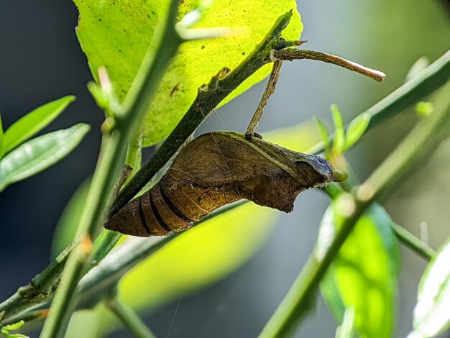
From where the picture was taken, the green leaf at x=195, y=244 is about thirteen centimetres away.
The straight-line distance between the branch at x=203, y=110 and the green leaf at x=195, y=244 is five centimetres.
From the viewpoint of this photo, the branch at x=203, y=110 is eight centimetres away.
